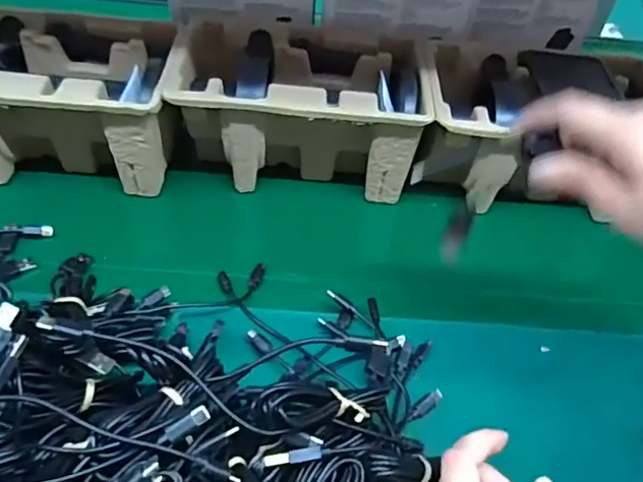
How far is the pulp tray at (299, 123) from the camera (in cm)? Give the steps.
Opposite edges: (163, 97), (434, 118)
Physical size ~ 26.2 cm
Size in the image = sqrt((434 - 163)**2 + (118 - 97)**2) = 272 px
Focal length ~ 570 px
Depth = focal length * physical size / size in the image = 570 * 26.2 / 272 = 54.9 cm
